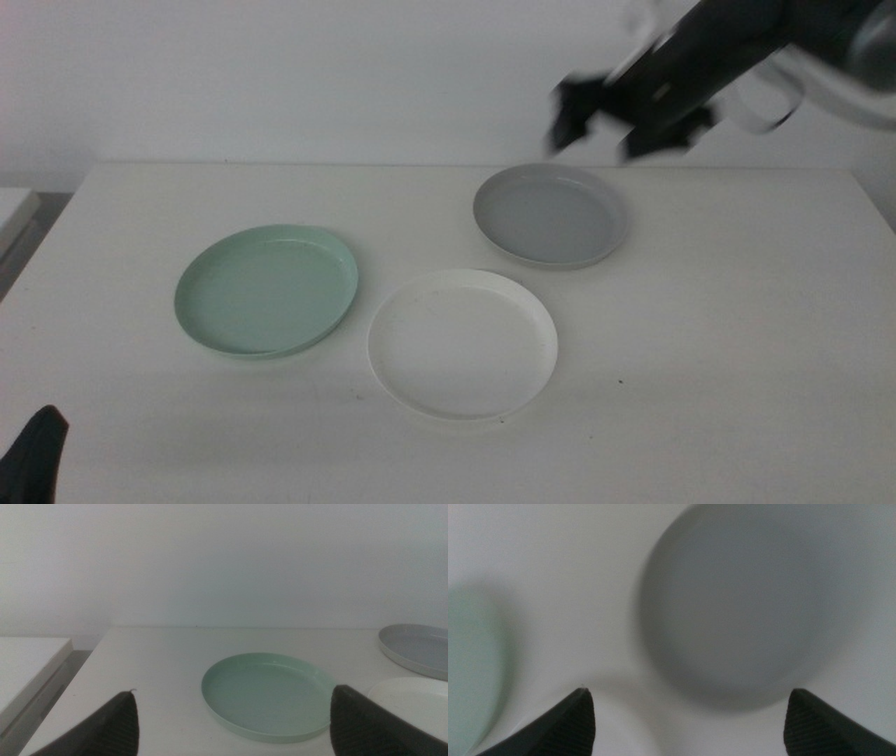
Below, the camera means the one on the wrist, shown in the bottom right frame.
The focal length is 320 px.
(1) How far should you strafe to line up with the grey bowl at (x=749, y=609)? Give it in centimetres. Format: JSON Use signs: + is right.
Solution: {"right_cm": 5.8}
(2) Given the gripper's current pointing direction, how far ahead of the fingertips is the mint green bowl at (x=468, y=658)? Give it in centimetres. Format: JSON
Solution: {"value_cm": 21.6}
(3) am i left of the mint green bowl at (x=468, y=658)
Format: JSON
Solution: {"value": false}
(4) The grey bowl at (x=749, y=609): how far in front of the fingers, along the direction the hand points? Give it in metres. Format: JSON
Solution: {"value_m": 0.159}
